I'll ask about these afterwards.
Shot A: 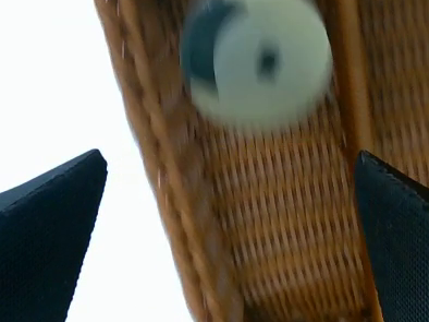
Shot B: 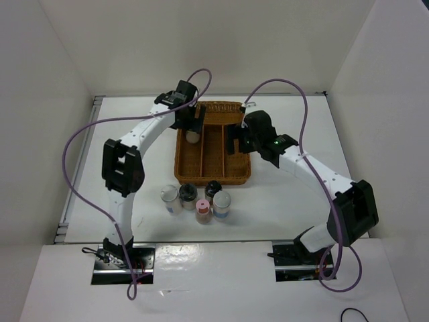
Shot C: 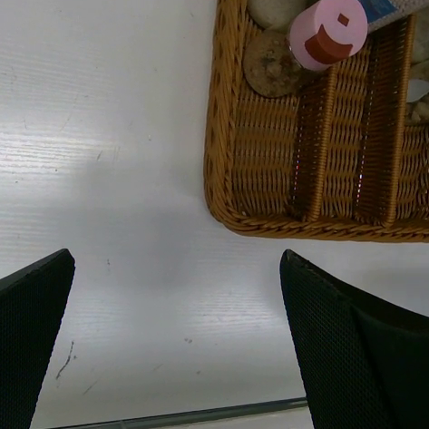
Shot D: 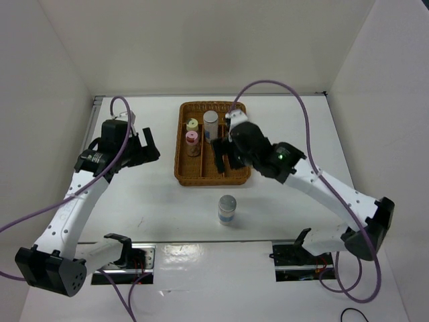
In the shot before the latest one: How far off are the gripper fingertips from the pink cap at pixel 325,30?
It measures 21.0 cm.
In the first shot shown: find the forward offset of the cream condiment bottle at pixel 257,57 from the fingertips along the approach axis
Still 1.5 cm.
